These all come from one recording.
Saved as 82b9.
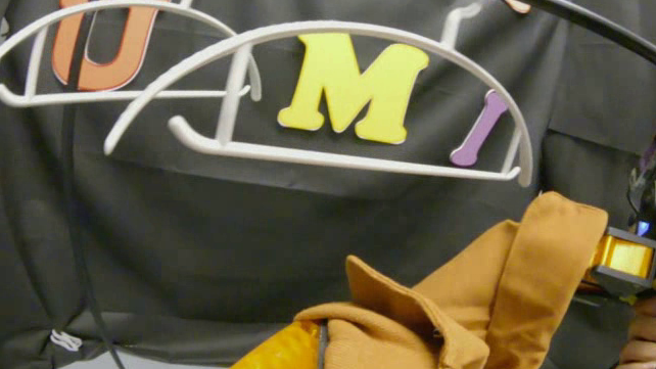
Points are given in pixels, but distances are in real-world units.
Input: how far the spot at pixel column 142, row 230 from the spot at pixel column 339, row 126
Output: approx 56.2 cm
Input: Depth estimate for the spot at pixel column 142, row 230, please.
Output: Roughly 70.1 cm.
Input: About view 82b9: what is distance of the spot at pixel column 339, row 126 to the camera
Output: About 75.7 cm from the camera.
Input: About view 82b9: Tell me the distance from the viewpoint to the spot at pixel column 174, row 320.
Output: 80.9 cm or so.
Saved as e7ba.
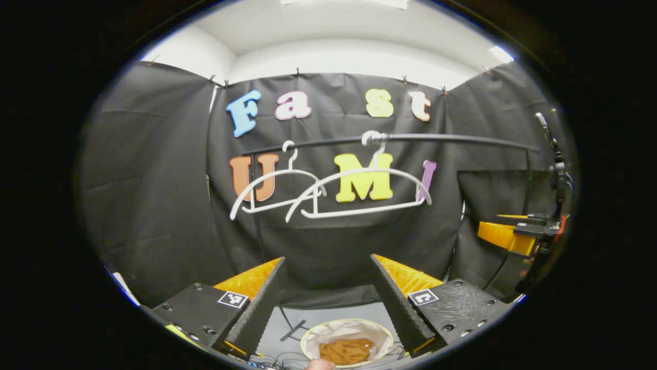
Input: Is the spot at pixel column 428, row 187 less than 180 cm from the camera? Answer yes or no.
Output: Yes.
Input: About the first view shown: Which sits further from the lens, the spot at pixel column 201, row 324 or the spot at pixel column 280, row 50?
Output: The spot at pixel column 201, row 324 is the farther one.
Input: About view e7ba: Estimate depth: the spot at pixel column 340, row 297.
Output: About 88.5 cm.
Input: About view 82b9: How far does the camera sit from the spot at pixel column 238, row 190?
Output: It's about 72.0 cm away.
